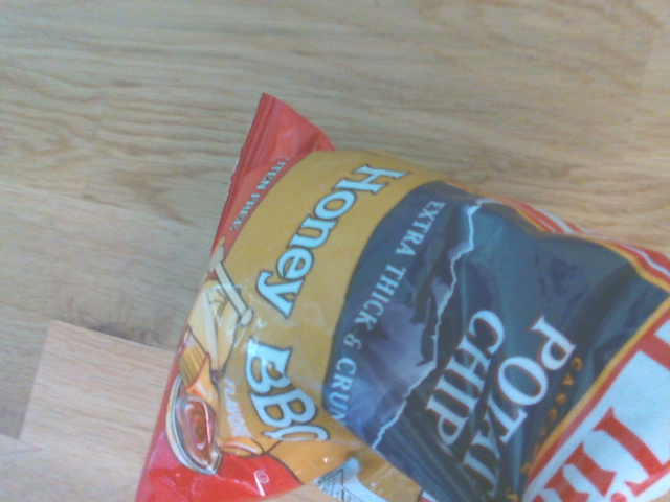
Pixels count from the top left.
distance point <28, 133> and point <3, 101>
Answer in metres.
The direct distance between point <28, 133> and point <3, 101> works out to 0.018 m.

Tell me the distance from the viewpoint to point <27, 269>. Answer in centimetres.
The distance between the lens and point <27, 269> is 25.4 cm.

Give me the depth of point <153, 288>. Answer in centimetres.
The estimated depth of point <153, 288> from the camera is 24.2 cm.

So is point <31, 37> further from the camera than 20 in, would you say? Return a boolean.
false

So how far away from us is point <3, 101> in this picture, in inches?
The distance from the camera to point <3, 101> is 10.2 in.

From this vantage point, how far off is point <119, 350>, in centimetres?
From where the picture was taken, point <119, 350> is about 24.3 cm away.

